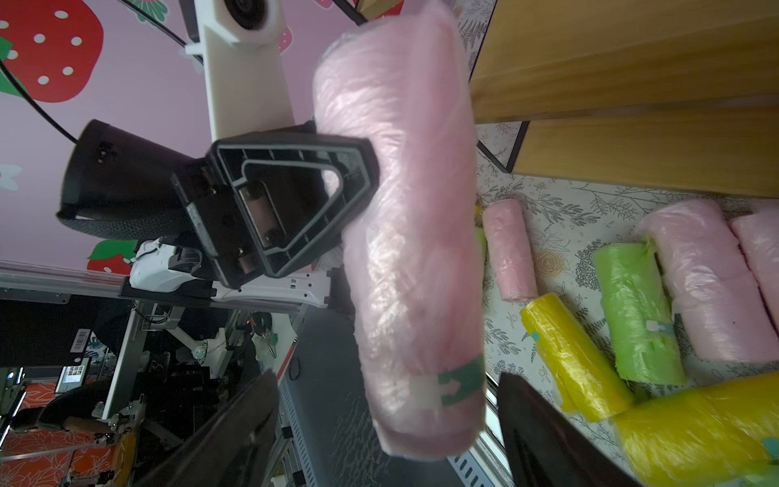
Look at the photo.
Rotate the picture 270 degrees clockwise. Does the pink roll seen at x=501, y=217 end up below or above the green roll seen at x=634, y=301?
below
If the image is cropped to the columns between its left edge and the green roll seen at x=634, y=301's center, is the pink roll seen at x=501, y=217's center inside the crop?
yes
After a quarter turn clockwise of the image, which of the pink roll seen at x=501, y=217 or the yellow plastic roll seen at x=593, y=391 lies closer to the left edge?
the yellow plastic roll
